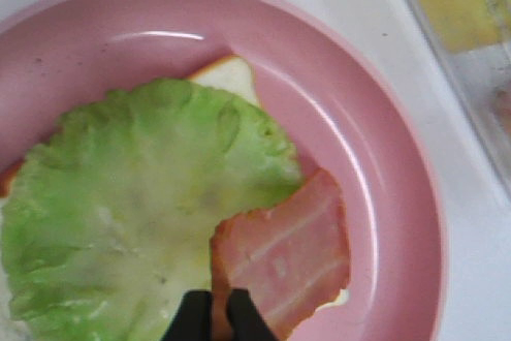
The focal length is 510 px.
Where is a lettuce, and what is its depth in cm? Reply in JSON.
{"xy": [115, 207], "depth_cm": 17.2}
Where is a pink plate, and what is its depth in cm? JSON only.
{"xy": [101, 36], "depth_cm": 18.1}
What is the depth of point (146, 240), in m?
0.175
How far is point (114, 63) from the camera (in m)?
0.189
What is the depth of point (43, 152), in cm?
16.6
